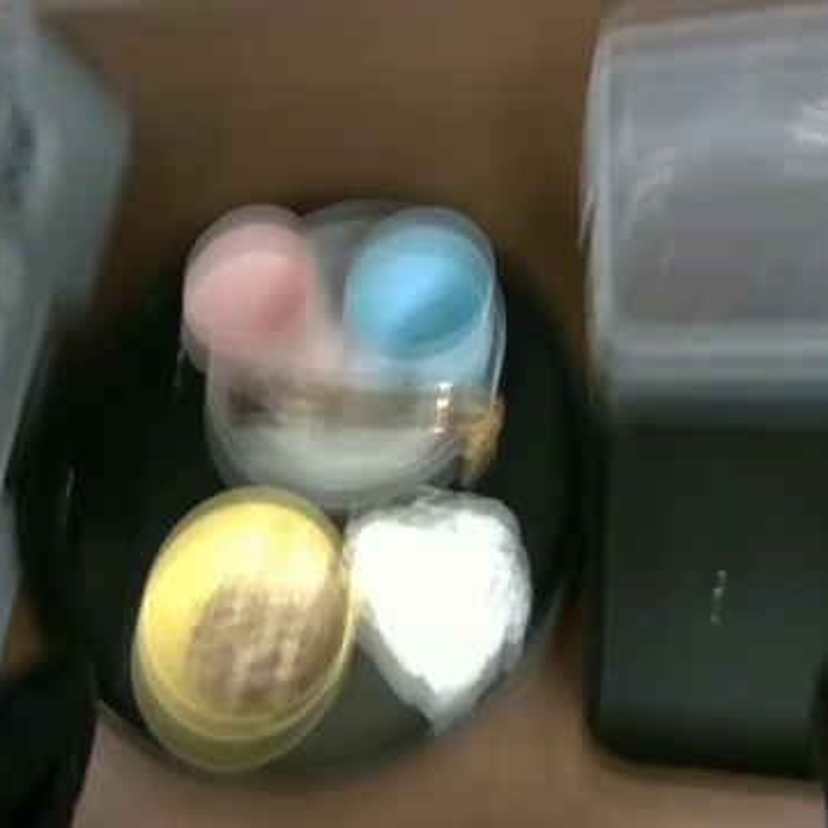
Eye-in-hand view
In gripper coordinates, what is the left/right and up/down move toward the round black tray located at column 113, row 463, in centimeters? left 22.0 centimetres; down 16.1 centimetres
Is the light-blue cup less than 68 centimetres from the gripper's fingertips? yep
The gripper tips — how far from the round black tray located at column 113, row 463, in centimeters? approx. 44.7 centimetres
